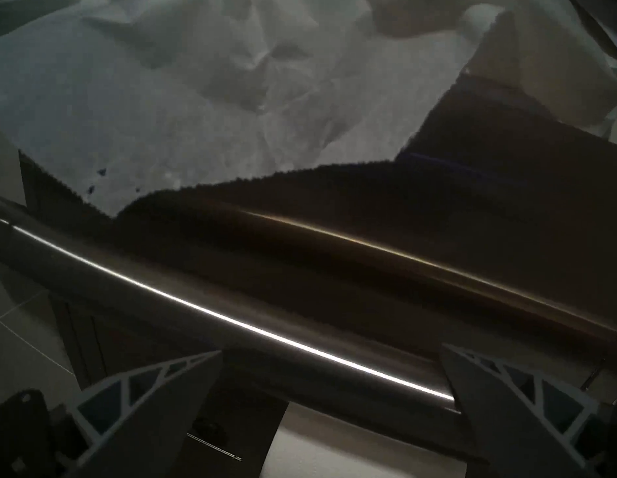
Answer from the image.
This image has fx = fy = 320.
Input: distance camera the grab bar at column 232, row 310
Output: about 13.0 cm
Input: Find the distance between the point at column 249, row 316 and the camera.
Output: about 12.8 cm
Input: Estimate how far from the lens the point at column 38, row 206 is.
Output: about 23.8 cm
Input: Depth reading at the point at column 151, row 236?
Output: about 22.3 cm
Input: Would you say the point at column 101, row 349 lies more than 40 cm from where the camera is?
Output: no
